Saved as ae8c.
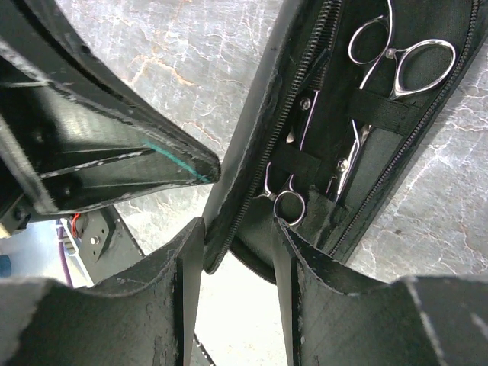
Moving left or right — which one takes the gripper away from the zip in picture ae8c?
left
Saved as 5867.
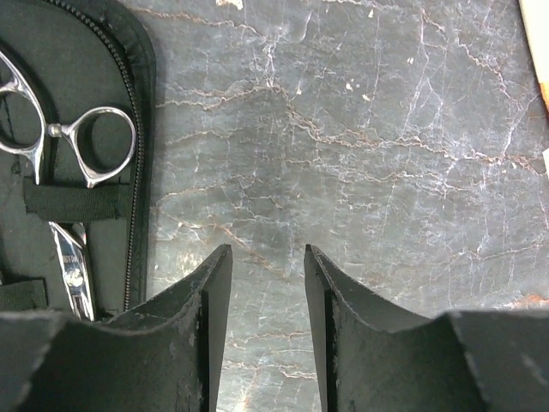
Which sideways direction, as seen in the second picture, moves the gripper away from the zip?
right
